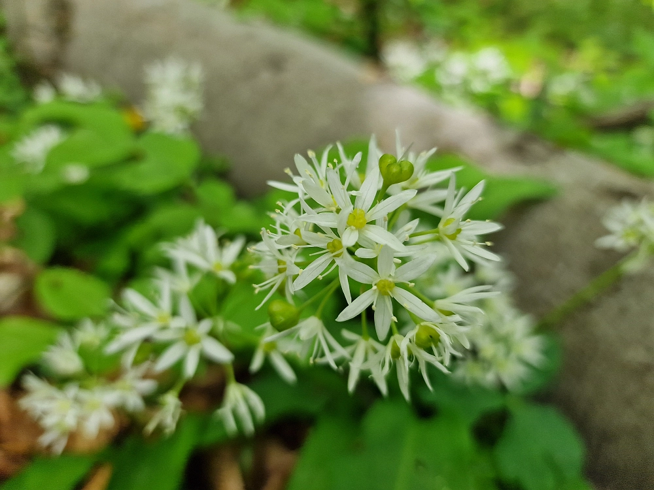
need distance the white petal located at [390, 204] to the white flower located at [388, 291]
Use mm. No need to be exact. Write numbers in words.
Fifteen millimetres.
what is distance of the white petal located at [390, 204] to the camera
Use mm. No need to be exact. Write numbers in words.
Eighty-five millimetres.
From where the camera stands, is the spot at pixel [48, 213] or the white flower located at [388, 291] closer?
The white flower located at [388, 291].
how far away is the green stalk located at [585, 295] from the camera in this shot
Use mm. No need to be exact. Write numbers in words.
One hundred thirty-nine millimetres.
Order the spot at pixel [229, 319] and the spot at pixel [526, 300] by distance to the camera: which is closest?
The spot at pixel [229, 319].
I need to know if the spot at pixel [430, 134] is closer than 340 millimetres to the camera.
Yep.
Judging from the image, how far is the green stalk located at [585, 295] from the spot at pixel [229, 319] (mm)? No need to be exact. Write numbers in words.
Ninety-eight millimetres.
